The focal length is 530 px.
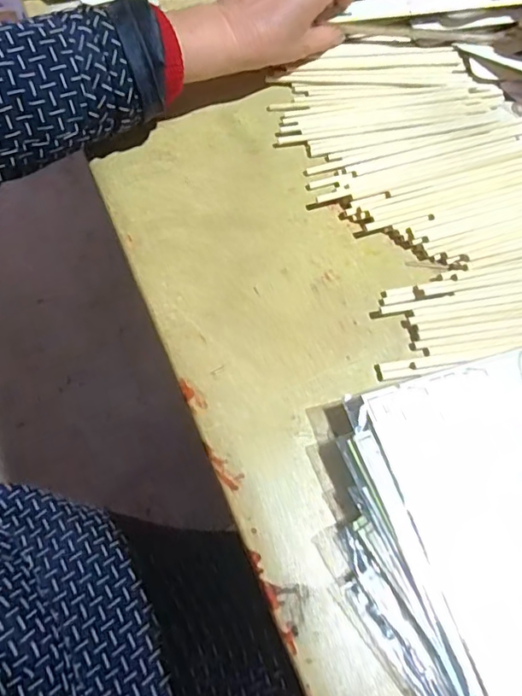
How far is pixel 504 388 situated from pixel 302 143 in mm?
216

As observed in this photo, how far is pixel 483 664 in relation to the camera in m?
0.273

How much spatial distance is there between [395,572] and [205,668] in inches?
9.44

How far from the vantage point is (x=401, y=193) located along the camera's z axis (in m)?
0.372

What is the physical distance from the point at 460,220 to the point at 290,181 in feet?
0.395

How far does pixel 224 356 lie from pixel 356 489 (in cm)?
10.1

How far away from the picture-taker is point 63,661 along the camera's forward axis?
39.2 centimetres

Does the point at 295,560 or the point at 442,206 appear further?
the point at 442,206

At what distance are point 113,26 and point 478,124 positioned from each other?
0.934ft

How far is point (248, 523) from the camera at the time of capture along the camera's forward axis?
306 millimetres

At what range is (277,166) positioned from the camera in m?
0.385

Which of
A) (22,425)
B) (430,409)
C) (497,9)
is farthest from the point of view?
(22,425)

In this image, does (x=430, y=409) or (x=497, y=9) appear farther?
(x=497, y=9)

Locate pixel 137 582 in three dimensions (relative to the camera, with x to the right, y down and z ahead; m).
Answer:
(-0.097, 0.167, 0.453)

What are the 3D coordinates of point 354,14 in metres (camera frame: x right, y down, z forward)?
(0.084, -0.290, 0.413)

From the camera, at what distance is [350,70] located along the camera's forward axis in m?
0.412

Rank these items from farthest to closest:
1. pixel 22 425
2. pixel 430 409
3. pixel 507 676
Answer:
pixel 22 425
pixel 430 409
pixel 507 676

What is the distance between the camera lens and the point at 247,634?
0.478 m

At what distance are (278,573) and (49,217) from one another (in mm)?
1029

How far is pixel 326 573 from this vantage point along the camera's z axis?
30.3cm

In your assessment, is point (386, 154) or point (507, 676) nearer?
point (507, 676)

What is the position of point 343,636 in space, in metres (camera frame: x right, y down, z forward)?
(0.036, 0.126, 0.295)

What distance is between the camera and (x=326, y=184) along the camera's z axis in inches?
14.95
